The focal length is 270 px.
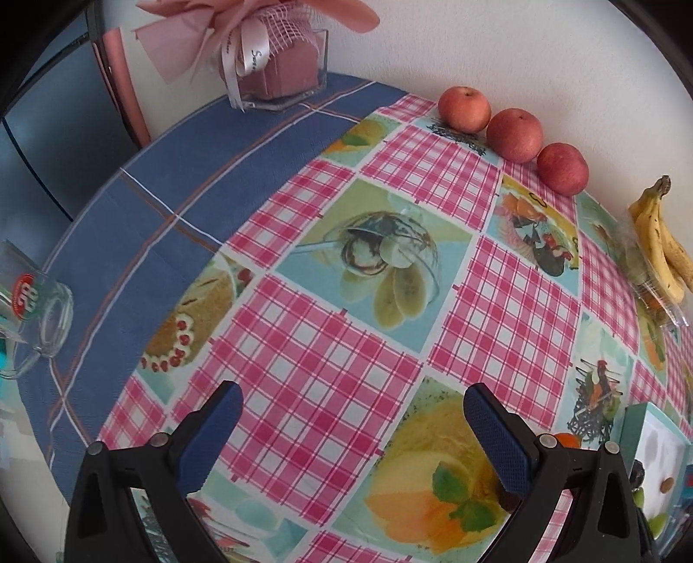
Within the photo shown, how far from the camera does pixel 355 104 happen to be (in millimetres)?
282

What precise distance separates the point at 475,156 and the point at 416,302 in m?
0.204

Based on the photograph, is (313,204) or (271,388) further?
(313,204)

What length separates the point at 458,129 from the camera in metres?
0.266

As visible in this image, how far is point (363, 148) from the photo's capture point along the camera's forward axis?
0.233 m

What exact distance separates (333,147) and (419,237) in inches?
5.31

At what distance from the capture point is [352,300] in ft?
0.564

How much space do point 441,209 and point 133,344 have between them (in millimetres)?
270

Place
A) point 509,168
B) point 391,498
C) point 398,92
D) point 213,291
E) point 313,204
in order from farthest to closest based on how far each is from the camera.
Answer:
point 398,92
point 509,168
point 313,204
point 213,291
point 391,498

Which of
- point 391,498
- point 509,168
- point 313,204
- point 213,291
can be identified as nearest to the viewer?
point 391,498

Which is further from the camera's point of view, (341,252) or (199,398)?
(341,252)

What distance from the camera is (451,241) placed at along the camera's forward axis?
194mm

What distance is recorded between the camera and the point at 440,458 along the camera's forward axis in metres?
0.136

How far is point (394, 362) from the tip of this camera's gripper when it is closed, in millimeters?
38

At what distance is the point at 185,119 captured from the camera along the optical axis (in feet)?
0.900

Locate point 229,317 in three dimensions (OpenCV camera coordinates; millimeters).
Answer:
(-80, 8, 163)

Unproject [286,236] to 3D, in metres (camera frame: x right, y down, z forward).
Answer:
(-0.048, -0.051, 0.190)

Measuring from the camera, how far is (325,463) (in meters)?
0.133

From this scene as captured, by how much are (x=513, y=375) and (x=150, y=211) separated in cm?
34.8

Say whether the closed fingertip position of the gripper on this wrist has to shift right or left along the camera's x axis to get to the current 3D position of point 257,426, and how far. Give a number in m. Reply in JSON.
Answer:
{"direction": "left", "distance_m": 0.055}

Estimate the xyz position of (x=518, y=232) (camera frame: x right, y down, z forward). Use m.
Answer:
(0.153, -0.066, 0.202)

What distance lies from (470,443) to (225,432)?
0.140 metres

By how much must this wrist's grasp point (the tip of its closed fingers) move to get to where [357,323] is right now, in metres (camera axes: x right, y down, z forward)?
(0.004, -0.023, 0.036)

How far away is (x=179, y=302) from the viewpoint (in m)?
0.165

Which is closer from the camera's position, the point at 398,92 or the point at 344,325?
the point at 344,325

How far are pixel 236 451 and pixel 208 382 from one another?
0.153 feet

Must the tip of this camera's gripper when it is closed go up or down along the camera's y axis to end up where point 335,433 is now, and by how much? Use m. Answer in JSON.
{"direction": "down", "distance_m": 0.039}
